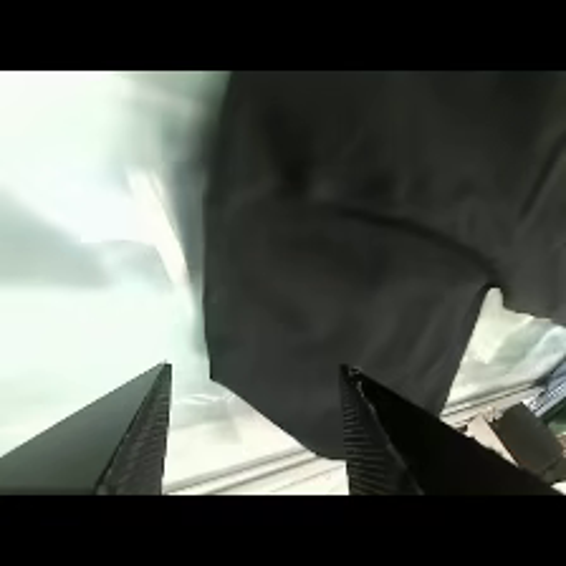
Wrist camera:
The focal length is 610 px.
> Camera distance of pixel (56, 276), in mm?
Approximately 170 millimeters
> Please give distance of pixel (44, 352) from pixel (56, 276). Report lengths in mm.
Approximately 33 millimeters
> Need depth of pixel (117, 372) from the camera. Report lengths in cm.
Approximately 22.0 centimeters
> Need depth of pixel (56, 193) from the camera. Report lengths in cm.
Approximately 15.0 centimeters
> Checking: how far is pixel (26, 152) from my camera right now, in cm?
Approximately 13.8 centimeters
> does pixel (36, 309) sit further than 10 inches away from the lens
No
